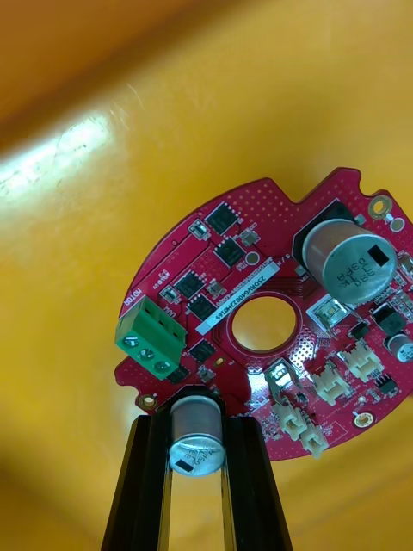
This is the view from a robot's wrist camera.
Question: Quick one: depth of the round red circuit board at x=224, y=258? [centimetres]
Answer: 11.3 centimetres

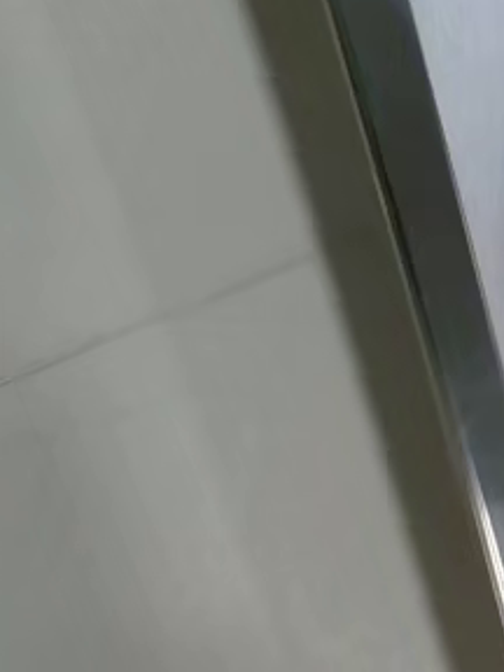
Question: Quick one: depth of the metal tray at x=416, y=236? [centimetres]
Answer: 17.9 centimetres

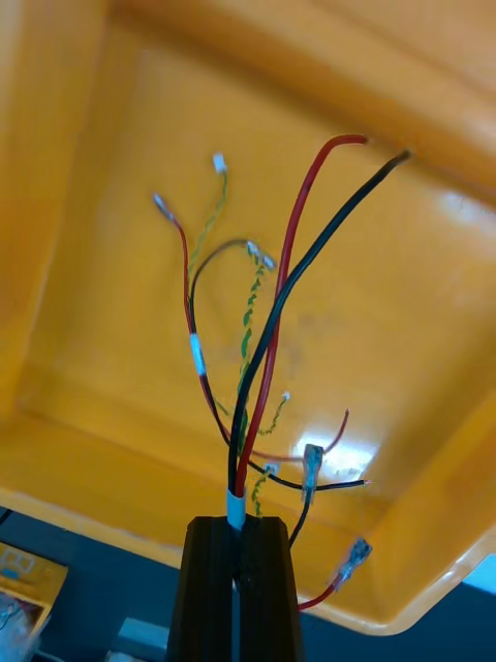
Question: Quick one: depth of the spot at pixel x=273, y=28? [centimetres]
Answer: 14.3 centimetres

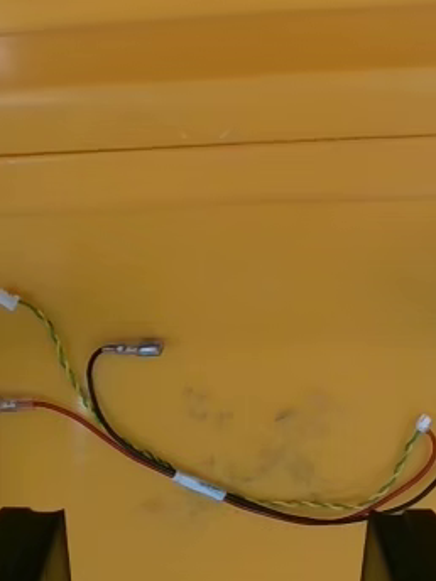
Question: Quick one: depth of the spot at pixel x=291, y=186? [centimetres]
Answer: 15.1 centimetres

